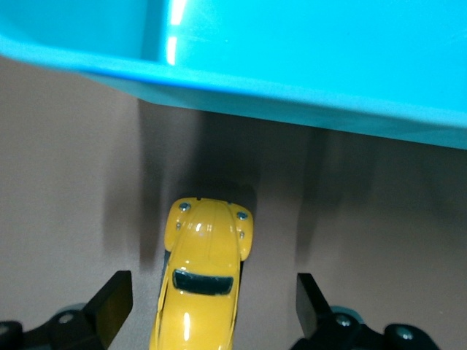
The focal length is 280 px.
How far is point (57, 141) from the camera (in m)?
0.18
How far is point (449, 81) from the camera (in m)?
0.19
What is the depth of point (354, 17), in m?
0.19
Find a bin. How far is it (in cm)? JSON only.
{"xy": [372, 67], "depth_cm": 18.9}
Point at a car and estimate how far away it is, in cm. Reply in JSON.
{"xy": [208, 236], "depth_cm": 15.4}
